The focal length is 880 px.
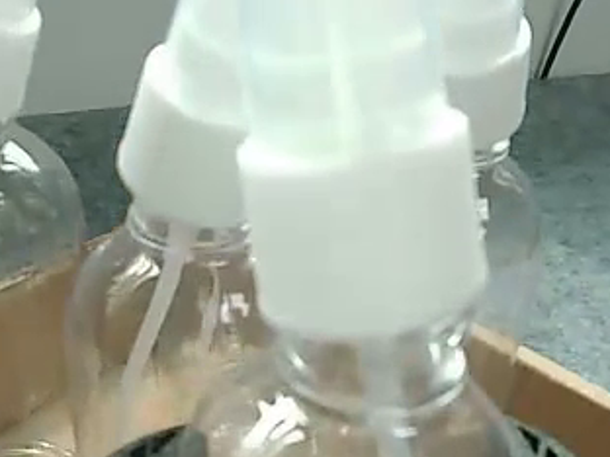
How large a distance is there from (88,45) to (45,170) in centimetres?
23.6

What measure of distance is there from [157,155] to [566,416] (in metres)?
0.126

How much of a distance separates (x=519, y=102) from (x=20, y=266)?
0.316ft

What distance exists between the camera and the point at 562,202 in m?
0.365

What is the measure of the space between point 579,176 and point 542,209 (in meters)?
0.040

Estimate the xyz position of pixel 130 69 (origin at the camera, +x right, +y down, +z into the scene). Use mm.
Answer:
(-78, -71, 399)

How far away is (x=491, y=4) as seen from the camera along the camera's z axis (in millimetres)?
138

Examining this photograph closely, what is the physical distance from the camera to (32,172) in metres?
0.162

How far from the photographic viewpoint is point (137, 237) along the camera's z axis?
0.435ft

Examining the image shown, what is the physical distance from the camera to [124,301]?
138 millimetres

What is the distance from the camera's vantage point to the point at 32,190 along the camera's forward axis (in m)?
0.162

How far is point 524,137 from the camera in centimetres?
41.6

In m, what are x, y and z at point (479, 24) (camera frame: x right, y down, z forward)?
(0.027, -0.032, 0.140)

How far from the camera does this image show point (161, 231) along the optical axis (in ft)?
0.421

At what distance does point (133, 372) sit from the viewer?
5.56 inches

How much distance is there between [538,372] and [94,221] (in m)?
0.182

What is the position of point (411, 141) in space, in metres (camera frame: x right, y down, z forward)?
(0.009, -0.007, 0.076)
